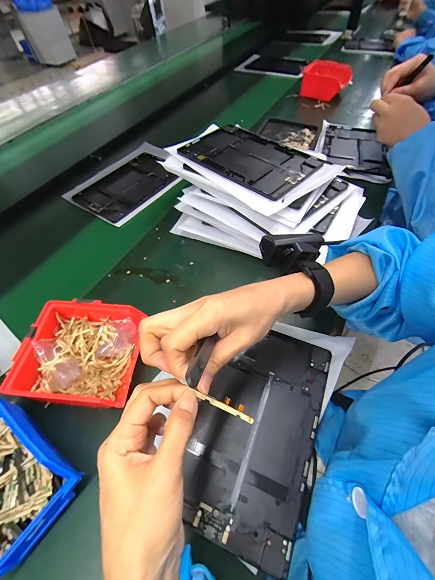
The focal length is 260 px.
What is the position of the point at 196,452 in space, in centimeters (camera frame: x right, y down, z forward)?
(-2.4, 18.6, 30.0)

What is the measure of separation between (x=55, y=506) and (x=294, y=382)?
0.286 metres

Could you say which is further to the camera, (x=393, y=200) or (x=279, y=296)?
(x=393, y=200)

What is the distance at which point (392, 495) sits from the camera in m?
0.187

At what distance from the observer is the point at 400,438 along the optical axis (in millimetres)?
221

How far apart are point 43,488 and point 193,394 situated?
215 millimetres

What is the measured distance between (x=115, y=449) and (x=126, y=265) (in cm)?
34.2

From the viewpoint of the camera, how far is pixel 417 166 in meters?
0.466

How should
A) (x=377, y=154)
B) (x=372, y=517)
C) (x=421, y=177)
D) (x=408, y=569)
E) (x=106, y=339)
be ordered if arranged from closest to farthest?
(x=408, y=569) < (x=372, y=517) < (x=106, y=339) < (x=421, y=177) < (x=377, y=154)

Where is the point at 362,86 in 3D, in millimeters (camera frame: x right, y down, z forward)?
(469, -658, 851)

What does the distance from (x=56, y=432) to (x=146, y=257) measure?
0.954 ft

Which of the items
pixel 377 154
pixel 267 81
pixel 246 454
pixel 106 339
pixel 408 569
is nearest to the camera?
pixel 408 569

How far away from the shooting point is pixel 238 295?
0.729 feet

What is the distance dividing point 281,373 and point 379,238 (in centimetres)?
19.9

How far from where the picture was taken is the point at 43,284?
18.79 inches

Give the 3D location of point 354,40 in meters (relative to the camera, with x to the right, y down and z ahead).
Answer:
(0.576, -1.050, 1.106)

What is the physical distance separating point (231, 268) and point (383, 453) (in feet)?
1.054

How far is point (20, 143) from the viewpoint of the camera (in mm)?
839

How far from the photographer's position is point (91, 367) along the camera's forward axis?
13.47 inches

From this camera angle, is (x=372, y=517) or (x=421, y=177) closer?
(x=372, y=517)

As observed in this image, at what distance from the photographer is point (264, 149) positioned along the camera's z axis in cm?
51.3

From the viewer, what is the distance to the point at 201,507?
27.5 cm

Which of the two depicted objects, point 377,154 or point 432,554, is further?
point 377,154
